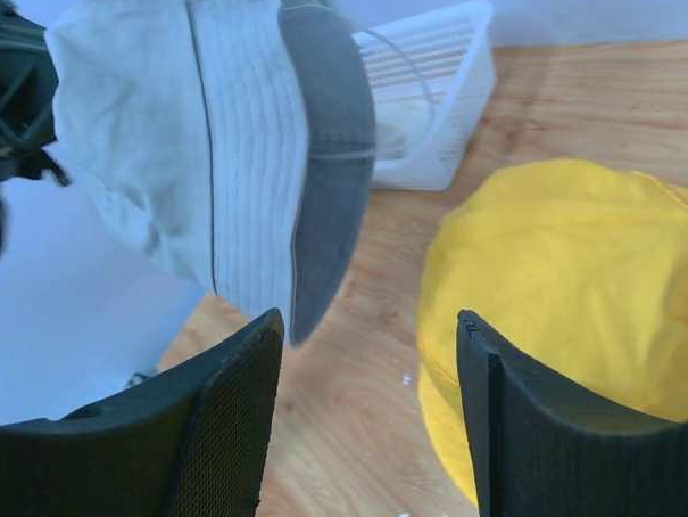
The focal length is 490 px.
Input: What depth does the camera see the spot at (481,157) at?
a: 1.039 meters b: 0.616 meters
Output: b
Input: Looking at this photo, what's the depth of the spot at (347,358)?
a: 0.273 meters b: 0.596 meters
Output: b
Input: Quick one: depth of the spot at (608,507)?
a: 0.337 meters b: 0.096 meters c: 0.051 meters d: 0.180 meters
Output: c
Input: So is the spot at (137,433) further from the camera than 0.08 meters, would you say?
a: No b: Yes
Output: a
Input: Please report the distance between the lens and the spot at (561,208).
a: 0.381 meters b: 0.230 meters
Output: b
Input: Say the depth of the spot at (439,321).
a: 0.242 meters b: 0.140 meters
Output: a
